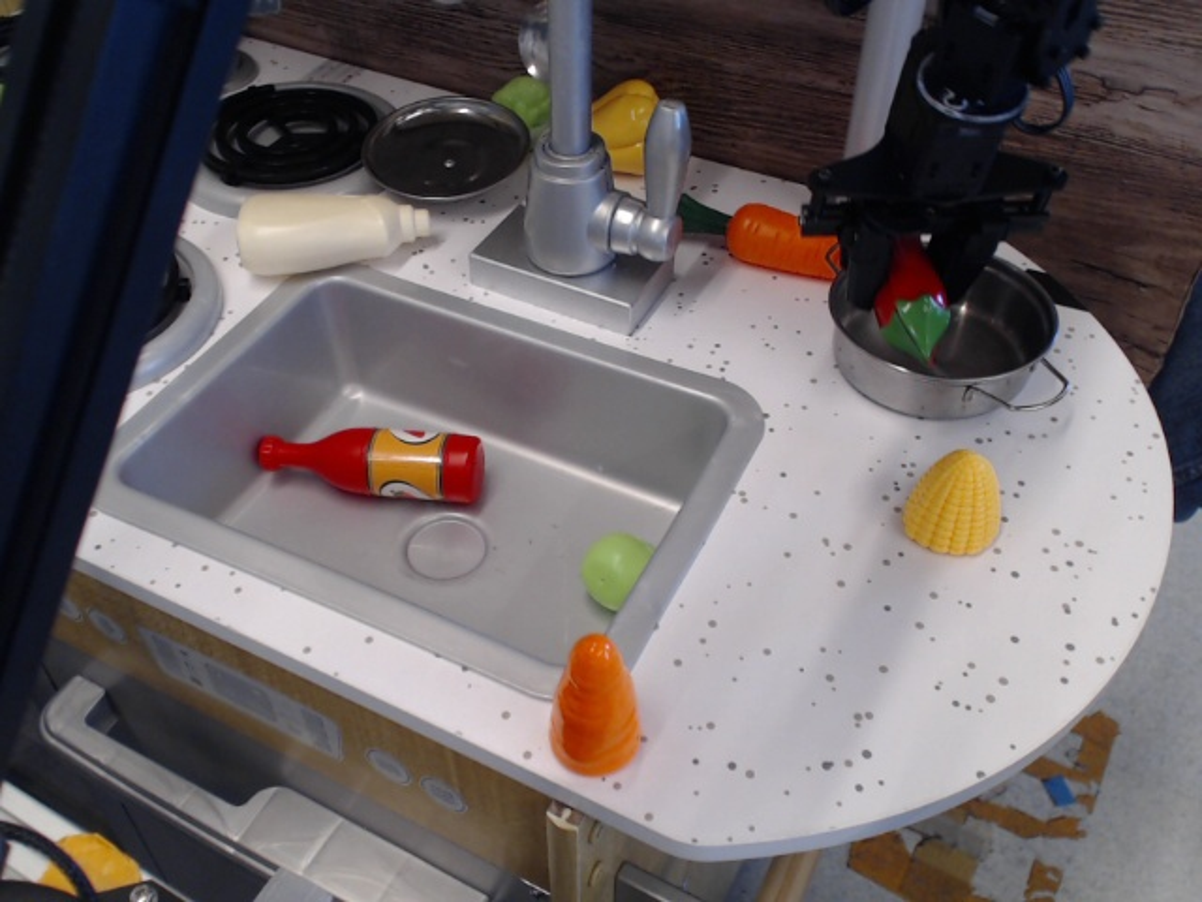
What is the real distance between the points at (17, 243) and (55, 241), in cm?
0.4
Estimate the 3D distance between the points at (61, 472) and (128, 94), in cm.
5.4
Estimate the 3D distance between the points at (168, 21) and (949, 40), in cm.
32.1
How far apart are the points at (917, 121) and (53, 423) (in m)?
0.357
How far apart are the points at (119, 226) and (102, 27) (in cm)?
2.6
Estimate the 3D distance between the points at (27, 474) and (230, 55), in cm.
6.3
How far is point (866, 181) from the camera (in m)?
0.447
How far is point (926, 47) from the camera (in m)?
0.424
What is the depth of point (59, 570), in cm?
16.9
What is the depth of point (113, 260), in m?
0.151
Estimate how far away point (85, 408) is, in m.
0.159
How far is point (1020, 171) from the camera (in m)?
0.452
